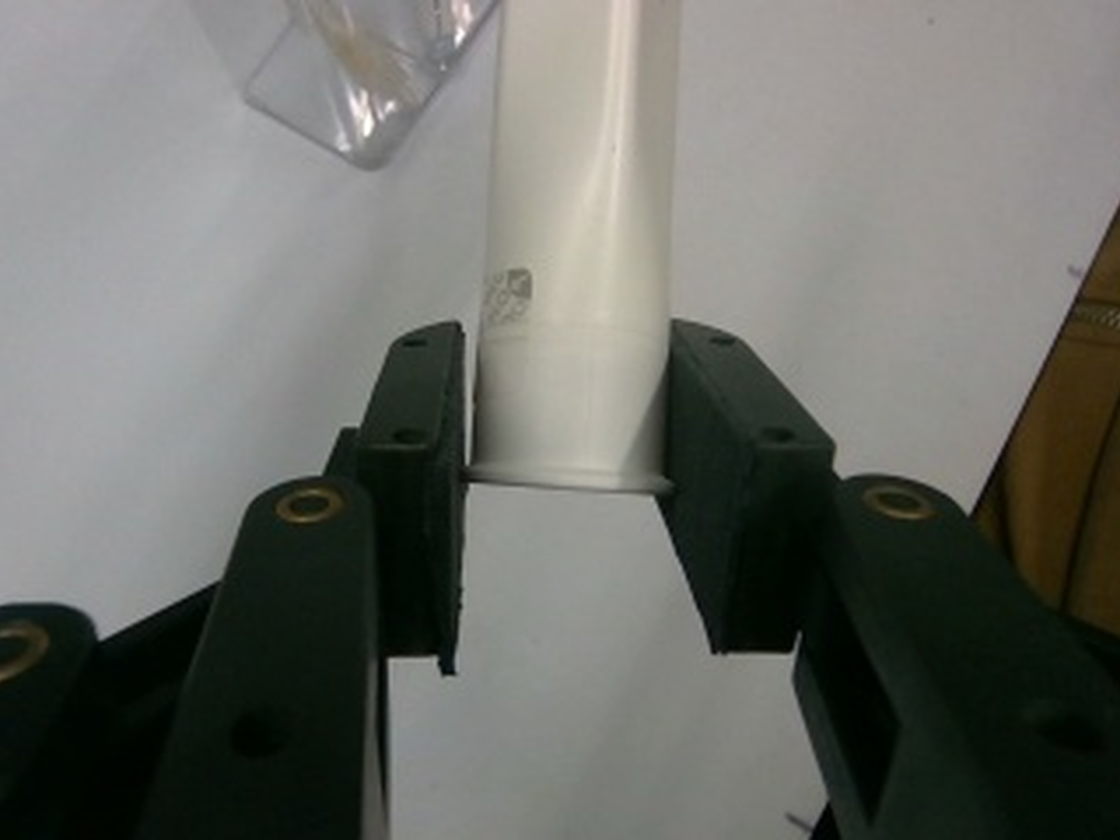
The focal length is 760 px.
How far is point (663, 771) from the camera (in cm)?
22.1
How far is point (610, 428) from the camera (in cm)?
8.0
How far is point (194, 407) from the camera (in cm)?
24.3
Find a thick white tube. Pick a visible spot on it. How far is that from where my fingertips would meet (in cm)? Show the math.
Where the fingertips would meet: at (544, 387), depth ≈ 10.8 cm
Thick white tube: at (575, 316), depth ≈ 8.0 cm
Ahead = object depth − fingertip depth = 8.0 − 10.8 = -2.8 cm
Right of the fingertips ≈ 0.2 cm
Down from the fingertips ≈ -0.6 cm
Straight-line distance = √(ahead² + right² + down²) = √((-2.8)² + 0.2² + (-0.6)²) = 2.9 cm
